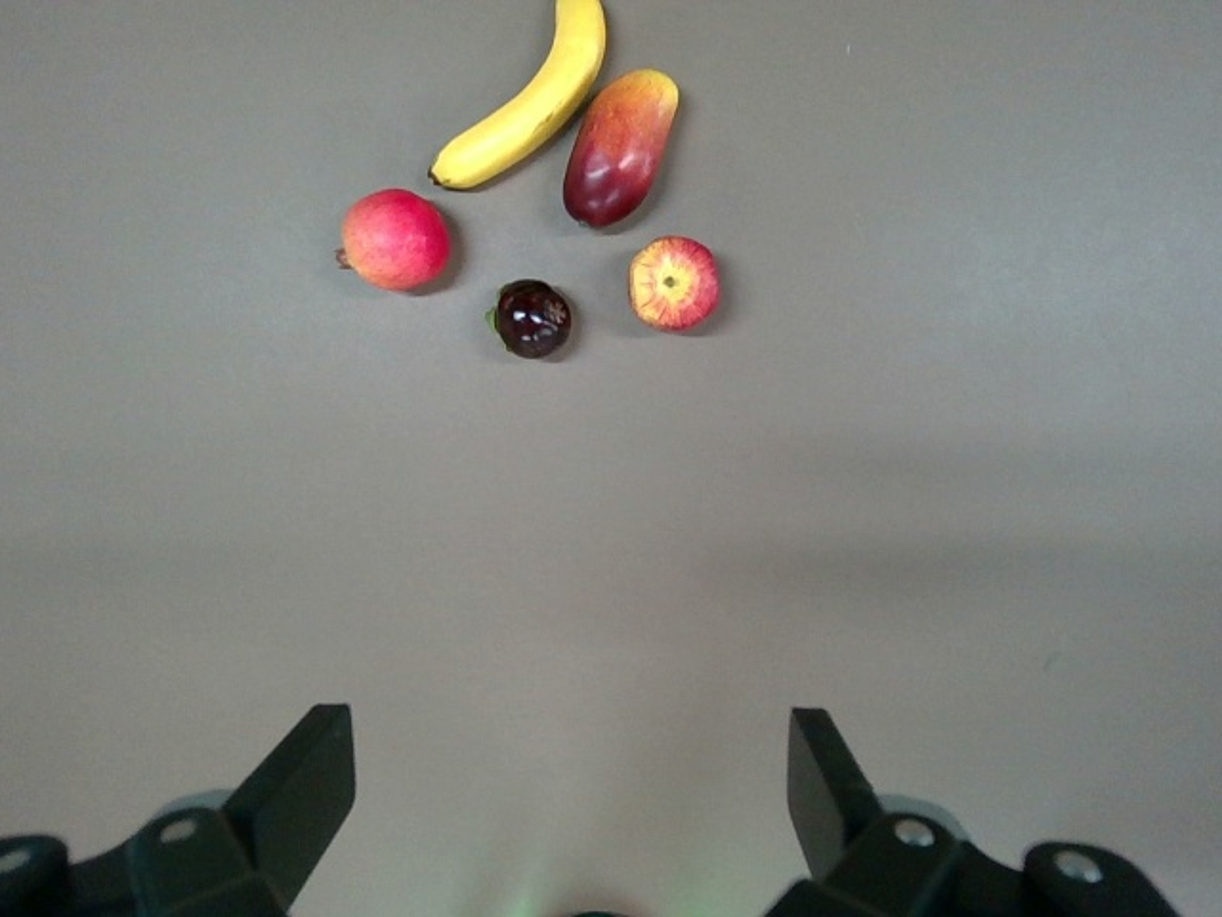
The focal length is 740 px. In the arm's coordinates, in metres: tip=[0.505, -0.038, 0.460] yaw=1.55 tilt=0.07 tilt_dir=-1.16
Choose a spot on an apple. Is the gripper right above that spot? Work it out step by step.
Apple: pixel (673, 276)
Spot straight below the gripper: (642, 474)
Error right in the picture ≈ 0.026 m
Error up in the picture ≈ 0.155 m
Picture right, in the arm's axes = (cos(yaw), sin(yaw)) = (cos(1.55), sin(1.55)) = (0.021, 1.000)
Picture up, in the arm's axes = (-sin(yaw), cos(yaw)) = (-1.000, 0.021)
Move = error right * picture right + error up * picture up = 0.026 * (0.021, 1.000) + 0.155 * (-1.000, 0.021) = (-0.154, 0.029) m
Goal = tip + move = (0.505, -0.038) + (-0.154, 0.029) = (0.351, -0.009) m
Length of the move = sqrt((-0.154)^2 + 0.029^2) = 0.157 m
Lined up (within 0.02 m)? 0.157 >= 0.02, so no
